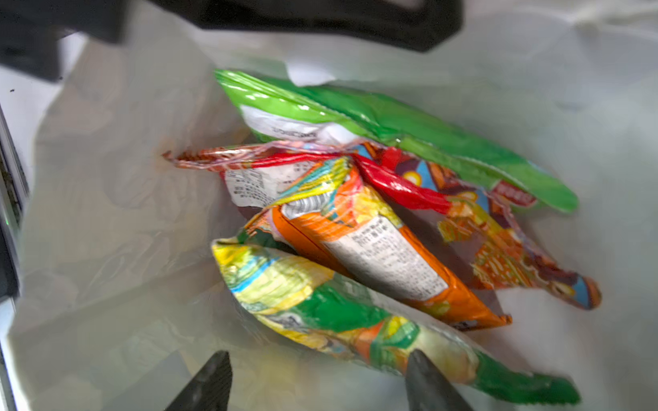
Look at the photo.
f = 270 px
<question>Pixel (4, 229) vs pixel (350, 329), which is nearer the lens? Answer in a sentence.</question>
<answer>Between pixel (4, 229) and pixel (350, 329), the one closer to the camera is pixel (350, 329).</answer>
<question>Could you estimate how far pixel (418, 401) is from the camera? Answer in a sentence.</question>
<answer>Pixel (418, 401) appears at a camera distance of 85 mm.</answer>
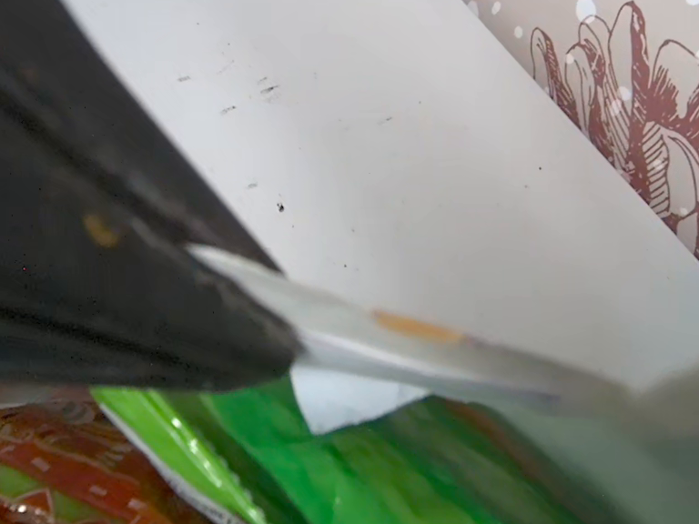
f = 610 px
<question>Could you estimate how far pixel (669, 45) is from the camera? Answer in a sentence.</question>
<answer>Pixel (669, 45) appears at a camera distance of 433 mm.</answer>
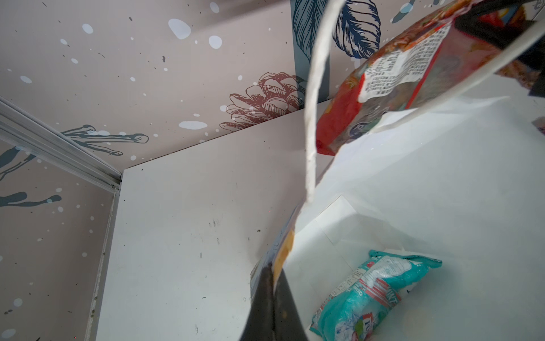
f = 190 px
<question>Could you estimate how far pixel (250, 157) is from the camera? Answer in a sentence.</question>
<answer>Pixel (250, 157) appears at a camera distance of 470 mm.</answer>
